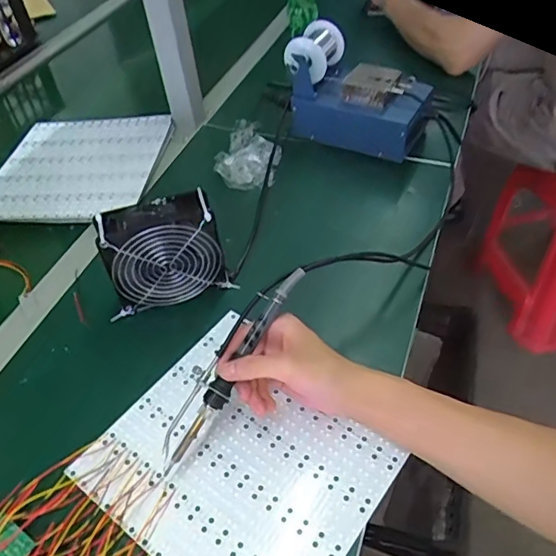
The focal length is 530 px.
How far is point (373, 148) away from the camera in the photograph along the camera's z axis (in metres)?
0.755

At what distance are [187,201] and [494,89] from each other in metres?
1.319

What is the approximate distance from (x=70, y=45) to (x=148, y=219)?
900 millimetres

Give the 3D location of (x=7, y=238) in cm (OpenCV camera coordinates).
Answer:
(-41.3, -6.1, 81.0)

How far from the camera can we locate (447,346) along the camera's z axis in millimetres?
1428

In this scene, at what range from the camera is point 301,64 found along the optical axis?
0.730 meters

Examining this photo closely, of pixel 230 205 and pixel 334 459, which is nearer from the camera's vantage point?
pixel 334 459

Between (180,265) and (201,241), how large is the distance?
37 mm

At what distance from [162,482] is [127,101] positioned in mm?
1028

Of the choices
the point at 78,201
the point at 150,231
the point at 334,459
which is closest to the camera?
the point at 334,459

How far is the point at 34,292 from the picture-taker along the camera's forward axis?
62.3 cm

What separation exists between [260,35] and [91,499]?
1028 millimetres

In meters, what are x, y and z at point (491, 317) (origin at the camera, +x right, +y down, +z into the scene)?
(0.559, 0.102, 1.386)

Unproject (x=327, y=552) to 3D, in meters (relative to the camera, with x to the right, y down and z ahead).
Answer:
(0.040, 0.220, 0.425)

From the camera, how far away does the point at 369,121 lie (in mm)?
725

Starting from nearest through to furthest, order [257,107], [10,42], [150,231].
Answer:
[150,231] → [257,107] → [10,42]

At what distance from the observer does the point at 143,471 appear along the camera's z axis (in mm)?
475

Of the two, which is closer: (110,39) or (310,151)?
(310,151)

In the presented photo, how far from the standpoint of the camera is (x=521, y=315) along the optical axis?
1400 millimetres

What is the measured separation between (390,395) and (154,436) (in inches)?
8.73

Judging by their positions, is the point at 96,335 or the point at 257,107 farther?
the point at 257,107

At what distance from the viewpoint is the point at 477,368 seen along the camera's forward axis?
4.756 feet

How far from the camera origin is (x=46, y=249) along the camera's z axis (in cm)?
79.5
